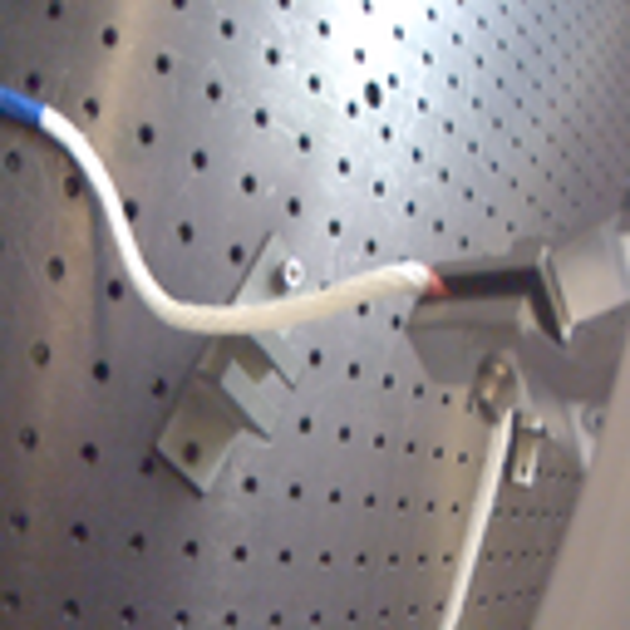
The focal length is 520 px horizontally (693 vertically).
1. I need to know which is nearer the camera, the spot at <253, 420> or the spot at <435, 499>.
The spot at <253, 420>.
2. Determine the distance from the spot at <194, 263> to the spot at <179, 351>. Give it in cm. Round it.
3 cm.
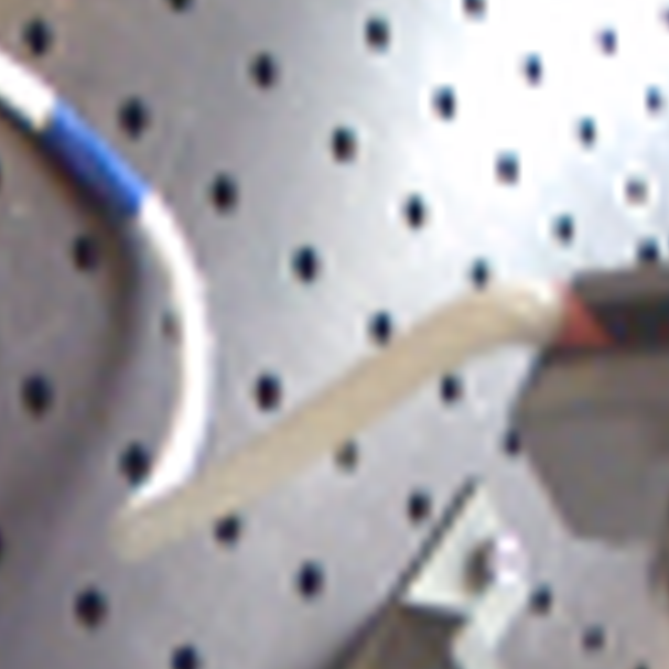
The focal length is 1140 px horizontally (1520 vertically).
3. Determine the distance from the spot at <447, 501> to the spot at <210, 534>. Give it in cm. Round it.
7 cm.
